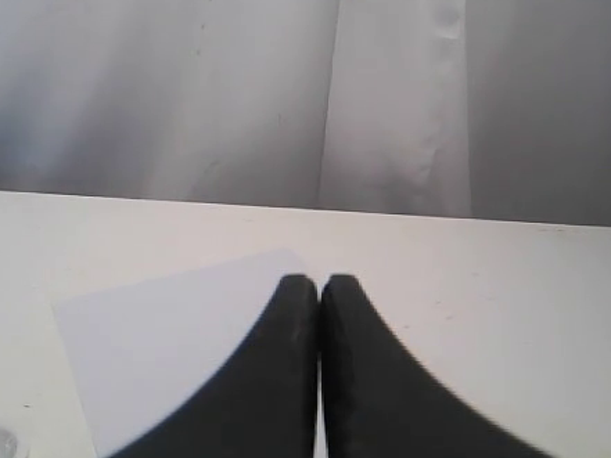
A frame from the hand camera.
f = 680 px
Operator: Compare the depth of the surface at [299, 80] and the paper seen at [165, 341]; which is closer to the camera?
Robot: The paper seen at [165, 341].
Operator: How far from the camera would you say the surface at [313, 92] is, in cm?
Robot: 74.6 cm.
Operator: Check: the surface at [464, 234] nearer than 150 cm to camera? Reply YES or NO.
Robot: YES.
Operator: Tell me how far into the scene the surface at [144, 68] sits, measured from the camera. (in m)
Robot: 0.754 m.
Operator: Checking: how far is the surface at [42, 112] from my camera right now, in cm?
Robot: 78.0 cm.
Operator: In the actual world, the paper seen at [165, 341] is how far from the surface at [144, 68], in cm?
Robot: 37.4 cm.
